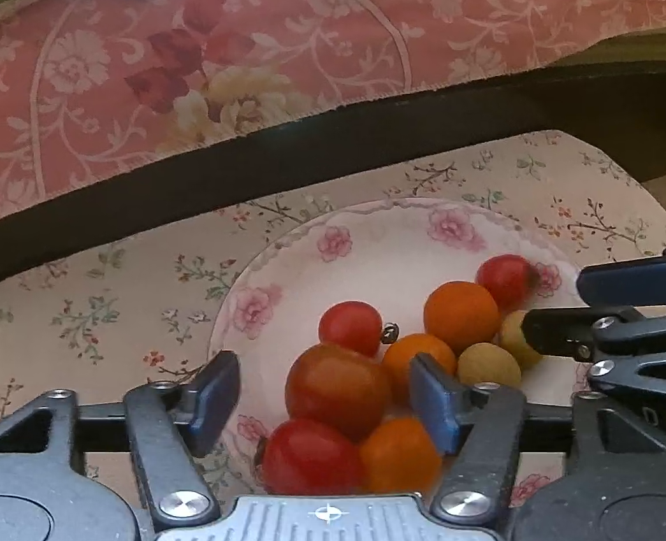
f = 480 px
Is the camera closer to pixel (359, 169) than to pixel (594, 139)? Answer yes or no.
yes
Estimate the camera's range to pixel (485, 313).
8.1 inches
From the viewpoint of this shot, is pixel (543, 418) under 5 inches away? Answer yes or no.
yes
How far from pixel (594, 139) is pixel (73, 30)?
17.0 inches
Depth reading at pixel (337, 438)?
6.3 inches
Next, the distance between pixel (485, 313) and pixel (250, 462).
4.7 inches
